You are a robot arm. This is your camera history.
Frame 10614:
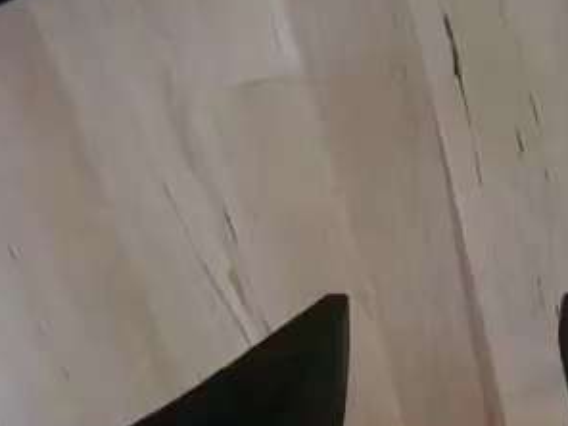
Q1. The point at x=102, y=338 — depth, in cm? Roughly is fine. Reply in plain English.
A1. Measured from the camera, the point at x=102, y=338 is 28 cm away.

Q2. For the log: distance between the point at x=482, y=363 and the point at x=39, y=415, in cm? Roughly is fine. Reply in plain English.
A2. The actual distance between the point at x=482, y=363 and the point at x=39, y=415 is close to 19 cm.

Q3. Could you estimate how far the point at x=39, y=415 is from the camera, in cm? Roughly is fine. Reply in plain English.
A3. From the viewpoint of this photo, the point at x=39, y=415 is 29 cm away.

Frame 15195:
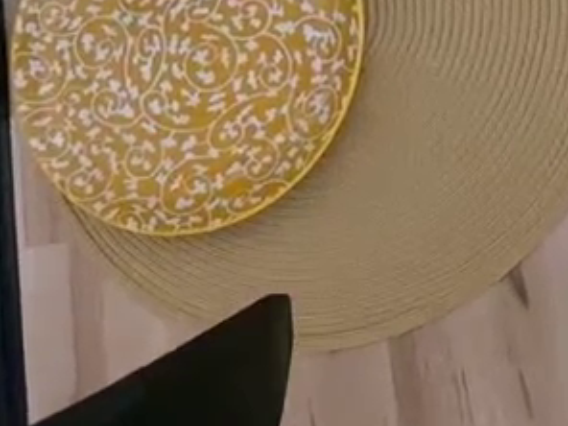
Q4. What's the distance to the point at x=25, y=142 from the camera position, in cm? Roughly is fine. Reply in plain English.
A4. The distance between the lens and the point at x=25, y=142 is 40 cm.

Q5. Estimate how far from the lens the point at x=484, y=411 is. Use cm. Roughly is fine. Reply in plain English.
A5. The image puts the point at x=484, y=411 at a depth of 31 cm.

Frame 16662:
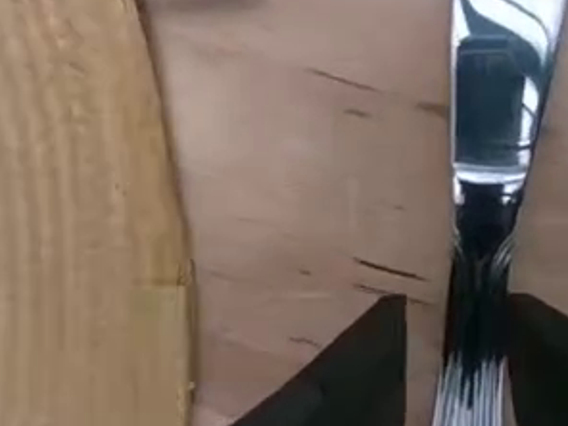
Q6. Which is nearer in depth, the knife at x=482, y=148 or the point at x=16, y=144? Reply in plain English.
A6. The nearer to the camera, of the knife at x=482, y=148 and the point at x=16, y=144, is the knife at x=482, y=148.

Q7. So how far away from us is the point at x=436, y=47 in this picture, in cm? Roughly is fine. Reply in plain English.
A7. The distance from the camera to the point at x=436, y=47 comes out to 10 cm.

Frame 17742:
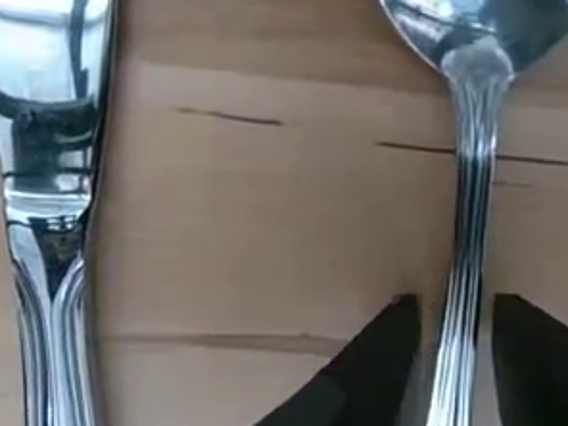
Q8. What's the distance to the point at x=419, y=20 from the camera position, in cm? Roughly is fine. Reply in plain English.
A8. Judging by eye, the point at x=419, y=20 is 9 cm from the camera.

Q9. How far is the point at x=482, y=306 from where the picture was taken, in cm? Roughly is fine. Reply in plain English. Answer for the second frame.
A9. In camera coordinates, the point at x=482, y=306 has a depth of 32 cm.

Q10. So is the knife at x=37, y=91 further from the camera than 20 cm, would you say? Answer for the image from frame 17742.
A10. No.

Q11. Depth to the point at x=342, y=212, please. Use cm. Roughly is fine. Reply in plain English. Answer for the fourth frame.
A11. Measured from the camera, the point at x=342, y=212 is 11 cm away.

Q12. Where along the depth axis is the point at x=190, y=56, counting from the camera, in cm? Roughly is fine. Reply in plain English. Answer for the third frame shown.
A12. The image puts the point at x=190, y=56 at a depth of 12 cm.

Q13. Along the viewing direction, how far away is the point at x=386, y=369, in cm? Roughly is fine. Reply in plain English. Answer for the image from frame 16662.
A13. The camera is separated from the point at x=386, y=369 by 8 cm.

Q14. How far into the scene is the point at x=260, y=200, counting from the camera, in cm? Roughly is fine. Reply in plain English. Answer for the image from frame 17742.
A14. The camera is separated from the point at x=260, y=200 by 11 cm.

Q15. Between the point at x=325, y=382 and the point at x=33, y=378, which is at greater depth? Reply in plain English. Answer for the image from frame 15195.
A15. When the point at x=325, y=382 and the point at x=33, y=378 are compared by camera distance, the farther is the point at x=33, y=378.

